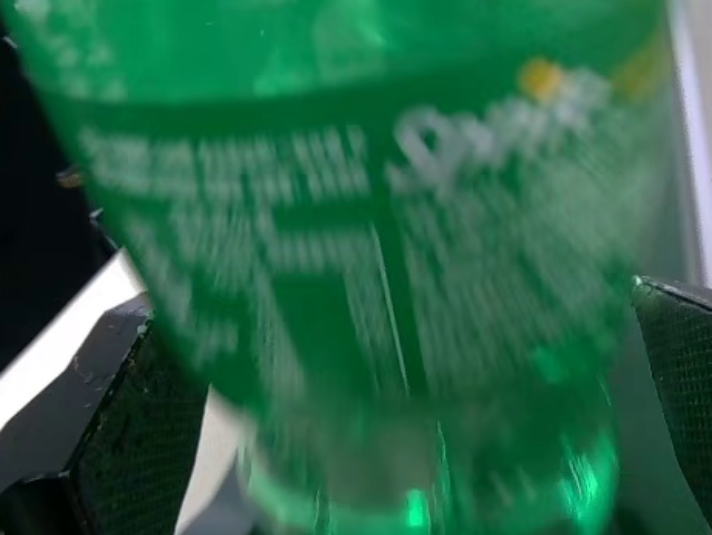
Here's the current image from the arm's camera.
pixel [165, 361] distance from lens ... 7.7cm
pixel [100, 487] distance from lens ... 6.2cm
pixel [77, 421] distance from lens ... 6.3cm
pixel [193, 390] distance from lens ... 8.3cm
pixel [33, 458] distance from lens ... 5.9cm
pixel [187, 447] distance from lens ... 8.2cm
